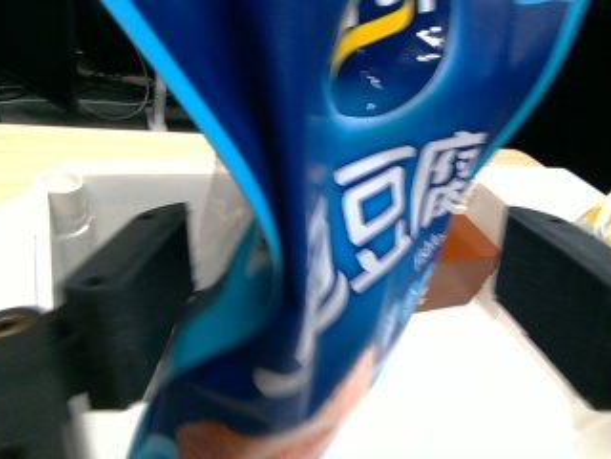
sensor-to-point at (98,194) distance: 204 mm.
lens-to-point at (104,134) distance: 409 mm.
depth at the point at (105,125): 1614 mm.
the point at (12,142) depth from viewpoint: 368 mm.
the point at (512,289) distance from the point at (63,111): 1827 mm.
